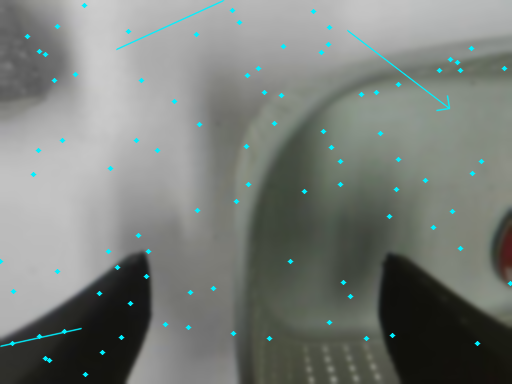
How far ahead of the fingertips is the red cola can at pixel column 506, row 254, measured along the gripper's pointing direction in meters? 0.066m
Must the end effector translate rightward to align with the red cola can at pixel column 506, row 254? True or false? true
